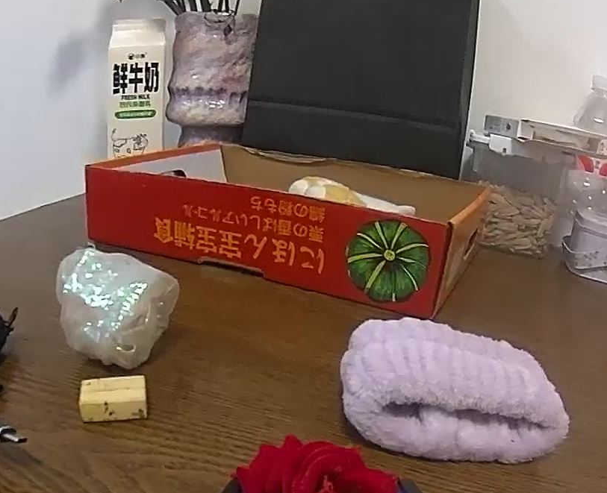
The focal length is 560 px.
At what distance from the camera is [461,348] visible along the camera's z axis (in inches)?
9.30

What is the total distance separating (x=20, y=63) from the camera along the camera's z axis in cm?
92.1

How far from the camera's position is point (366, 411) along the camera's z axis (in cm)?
22.1

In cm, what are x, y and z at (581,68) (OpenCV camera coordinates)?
(33.7, -23.8, 60.8)

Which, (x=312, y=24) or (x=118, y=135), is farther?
(x=118, y=135)

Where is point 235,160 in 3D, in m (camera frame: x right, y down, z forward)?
(-0.081, -0.105, 0.665)

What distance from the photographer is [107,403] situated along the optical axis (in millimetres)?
230

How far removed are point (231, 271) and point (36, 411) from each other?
8.79 inches

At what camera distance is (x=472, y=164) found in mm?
582

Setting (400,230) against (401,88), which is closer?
(400,230)

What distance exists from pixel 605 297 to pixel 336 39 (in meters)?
0.40

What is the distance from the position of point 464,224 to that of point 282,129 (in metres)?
0.32

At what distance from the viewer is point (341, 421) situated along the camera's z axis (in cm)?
25.0

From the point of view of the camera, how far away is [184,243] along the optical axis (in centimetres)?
44.6

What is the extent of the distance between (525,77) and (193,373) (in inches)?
22.19

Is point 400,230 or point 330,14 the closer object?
point 400,230

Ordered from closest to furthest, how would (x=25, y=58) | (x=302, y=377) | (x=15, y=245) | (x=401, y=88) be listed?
(x=302, y=377), (x=15, y=245), (x=401, y=88), (x=25, y=58)

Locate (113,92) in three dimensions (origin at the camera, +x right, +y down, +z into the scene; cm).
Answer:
(-23.6, -20.1, 65.3)

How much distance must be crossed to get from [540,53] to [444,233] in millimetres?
415

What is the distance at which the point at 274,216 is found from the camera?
403 millimetres

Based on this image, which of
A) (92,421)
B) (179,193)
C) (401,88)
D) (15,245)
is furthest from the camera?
(401,88)

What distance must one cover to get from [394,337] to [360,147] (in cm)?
41.1

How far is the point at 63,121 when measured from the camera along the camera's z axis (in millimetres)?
912
